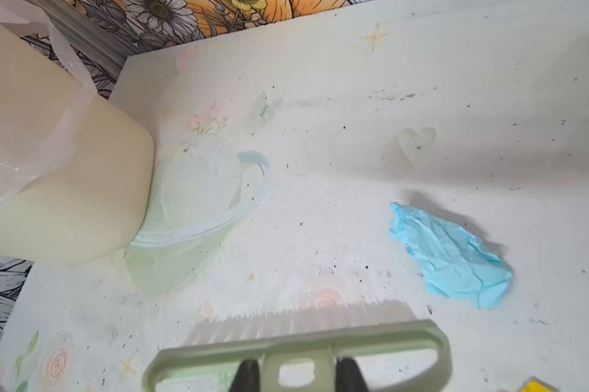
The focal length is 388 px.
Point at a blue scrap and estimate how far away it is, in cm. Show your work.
Pixel: (451, 261)
Edges: (432, 292), (458, 225)
Size in the image = √((458 − 432)² + (292 − 225)²) = 72 px
Real size ≈ 5.0 cm
Depth = focal length × real size ÷ size in the image = 388 × 5.0 ÷ 72 = 26.9 cm
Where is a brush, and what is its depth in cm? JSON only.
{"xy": [295, 342], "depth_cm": 9.9}
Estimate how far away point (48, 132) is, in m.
0.378
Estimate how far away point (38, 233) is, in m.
0.435
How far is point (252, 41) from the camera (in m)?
0.537
